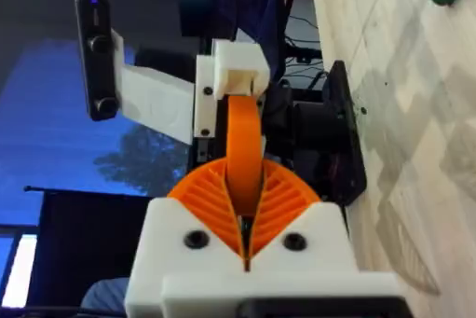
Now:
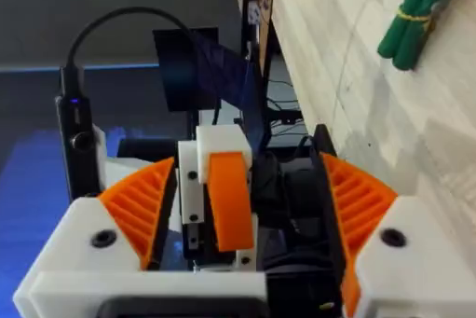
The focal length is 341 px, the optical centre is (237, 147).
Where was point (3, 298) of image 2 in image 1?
[11, 197]
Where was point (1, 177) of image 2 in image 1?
[10, 83]
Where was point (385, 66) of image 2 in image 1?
[420, 0]
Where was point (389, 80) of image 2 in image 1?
[422, 16]
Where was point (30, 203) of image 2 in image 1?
[38, 112]
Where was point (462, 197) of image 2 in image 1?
[469, 138]
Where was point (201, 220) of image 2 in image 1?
[212, 135]
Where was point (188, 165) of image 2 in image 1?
[204, 80]
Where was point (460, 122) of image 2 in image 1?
out of view
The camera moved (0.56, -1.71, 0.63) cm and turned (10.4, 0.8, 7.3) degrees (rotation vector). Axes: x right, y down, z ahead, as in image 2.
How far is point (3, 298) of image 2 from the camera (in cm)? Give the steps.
Match in image 1: (11, 197)
Lens distortion: small
With the camera's turn undone = (11, 197) rotated by (-10.4, -0.8, -7.3) degrees = (5, 295)
Parallax in y = 295 − 298 = -3 px, too small to triangulate
Depth ≈ 213.2 cm
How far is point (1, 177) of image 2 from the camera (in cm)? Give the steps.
Match in image 1: (10, 83)
Lens distortion: small
With the camera's turn undone = (10, 83) rotated by (-10.4, -0.8, -7.3) degrees = (3, 175)
Parallax in x = 3 − 1 = 2 px, too small to triangulate
Depth ≈ 254.6 cm
